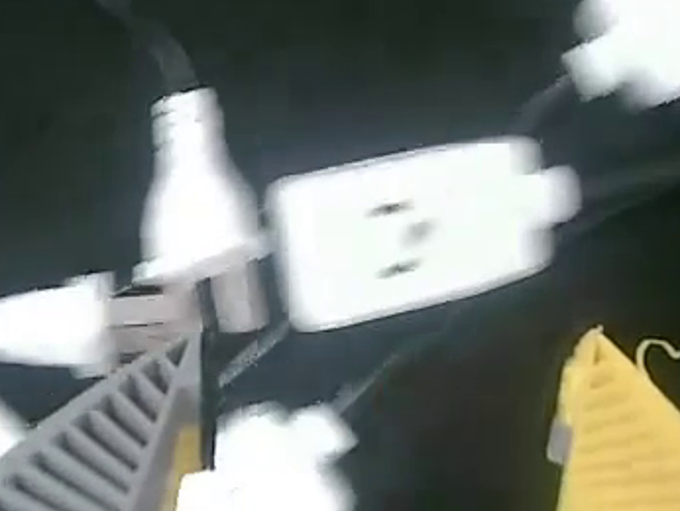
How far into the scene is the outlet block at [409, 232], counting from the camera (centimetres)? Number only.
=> 17.6
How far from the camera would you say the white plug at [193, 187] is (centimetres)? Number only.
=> 17.9
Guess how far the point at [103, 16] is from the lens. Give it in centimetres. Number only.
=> 18.9
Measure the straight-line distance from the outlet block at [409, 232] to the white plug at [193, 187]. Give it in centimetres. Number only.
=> 4.4
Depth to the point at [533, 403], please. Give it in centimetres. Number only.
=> 19.7
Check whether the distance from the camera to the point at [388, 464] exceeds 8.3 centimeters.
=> yes
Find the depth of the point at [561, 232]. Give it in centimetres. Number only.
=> 19.7
